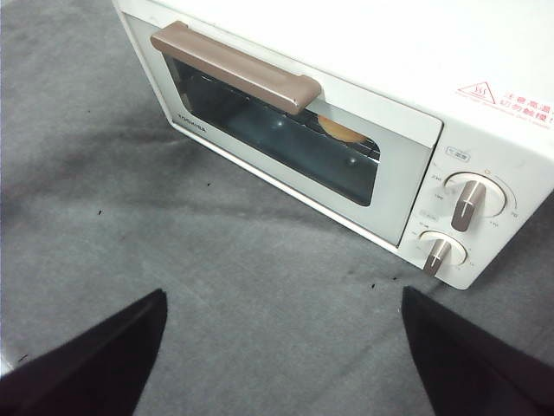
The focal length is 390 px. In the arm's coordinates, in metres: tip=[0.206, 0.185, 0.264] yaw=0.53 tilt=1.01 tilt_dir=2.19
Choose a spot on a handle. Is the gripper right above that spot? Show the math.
Handle: pixel (289, 91)
Going straight down, the gripper lands: below the picture
Offset right in the picture: about -0.005 m
Offset up in the picture: about 0.158 m
Picture right, in the arm's axes = (cos(yaw), sin(yaw)) = (cos(0.53), sin(0.53)) = (0.863, 0.506)
Picture up, in the arm's axes = (-sin(yaw), cos(yaw)) = (-0.506, 0.863)
Move = offset right * picture right + offset up * picture up = -0.005 * (0.863, 0.506) + 0.158 * (-0.506, 0.863) = (-0.084, 0.134) m
Goal = tip + move = (0.206, 0.185) + (-0.084, 0.134) = (0.122, 0.319) m
Length of the move = sqrt((-0.084)^2 + 0.134^2) = 0.158 m
Lined up (within 0.02 m)? 0.158 >= 0.02, so no
